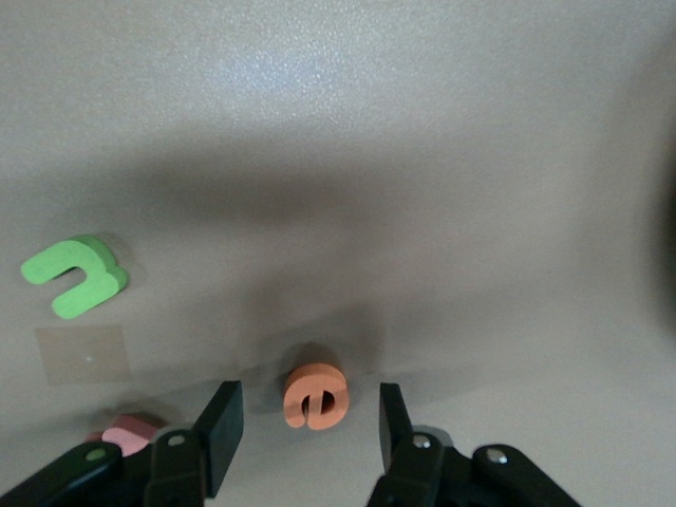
Operator: How far back from the lens is the point at (x=44, y=213) in centimetres?
Robot: 13.2 centimeters.
Operator: is the point at (x=615, y=394) further away than 40 centimeters from cam
Robot: No.
Operator: How much distance lies between the point at (x=238, y=307) and the point at (x=102, y=123), point to point in centimetres?
Robot: 7.4 centimeters.
